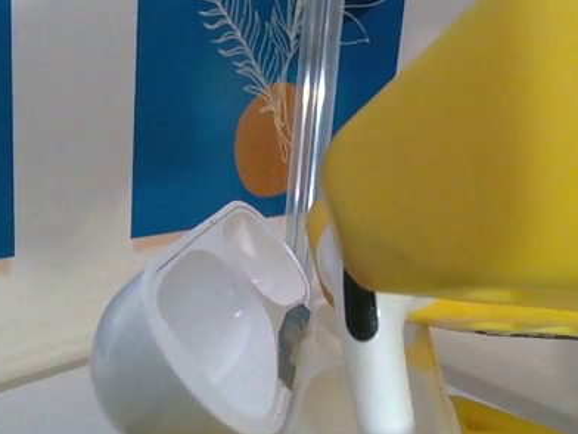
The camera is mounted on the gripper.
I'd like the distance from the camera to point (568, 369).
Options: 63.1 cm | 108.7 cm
63.1 cm
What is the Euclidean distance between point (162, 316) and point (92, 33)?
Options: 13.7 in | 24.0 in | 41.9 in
24.0 in
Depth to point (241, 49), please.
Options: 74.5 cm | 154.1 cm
74.5 cm
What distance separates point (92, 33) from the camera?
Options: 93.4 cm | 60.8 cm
60.8 cm
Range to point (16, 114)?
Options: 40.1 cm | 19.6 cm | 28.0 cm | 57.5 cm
57.5 cm
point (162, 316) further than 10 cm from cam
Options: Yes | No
No
